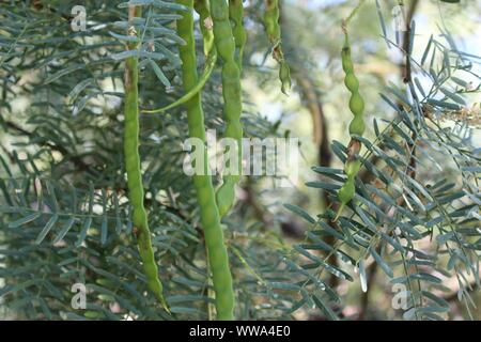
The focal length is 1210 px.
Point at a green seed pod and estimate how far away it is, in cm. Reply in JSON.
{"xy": [135, 168], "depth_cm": 65.5}
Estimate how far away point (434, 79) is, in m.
0.67
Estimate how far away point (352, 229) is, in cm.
65.9
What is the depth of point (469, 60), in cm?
67.5
